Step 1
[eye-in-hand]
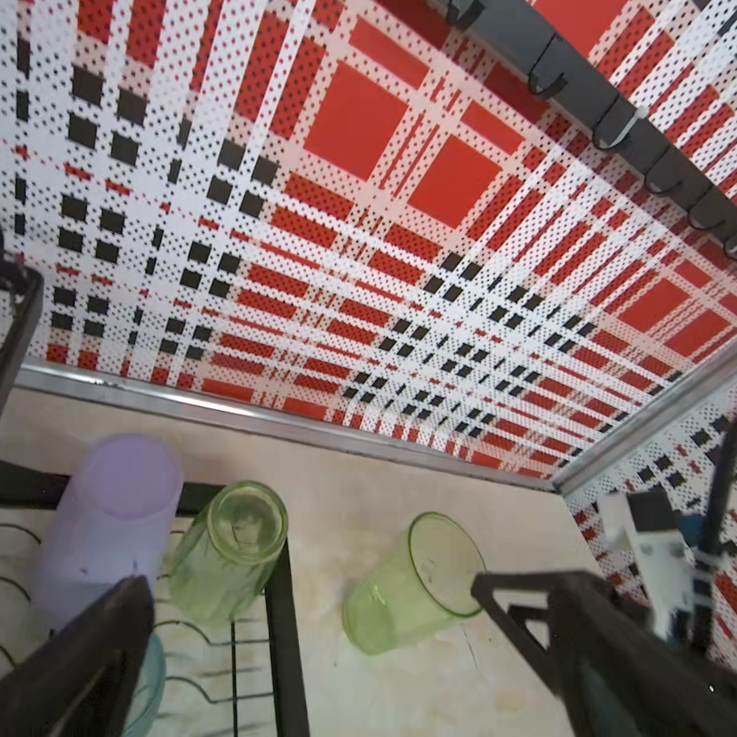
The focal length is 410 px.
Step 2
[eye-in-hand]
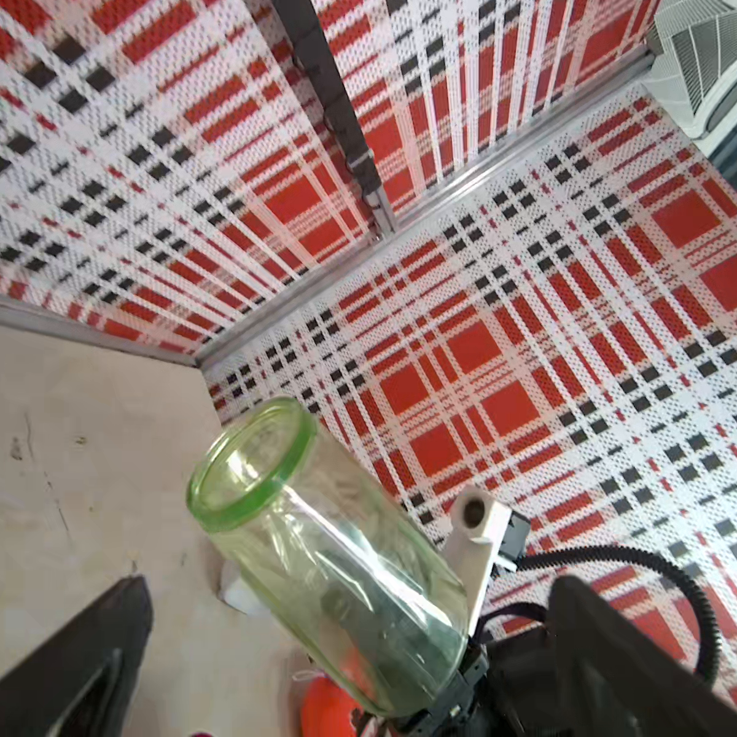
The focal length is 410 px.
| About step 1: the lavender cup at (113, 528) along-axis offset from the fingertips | 108 millimetres |
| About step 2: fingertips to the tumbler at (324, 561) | 62 millimetres |
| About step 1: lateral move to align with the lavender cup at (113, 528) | 132 millimetres to the left |
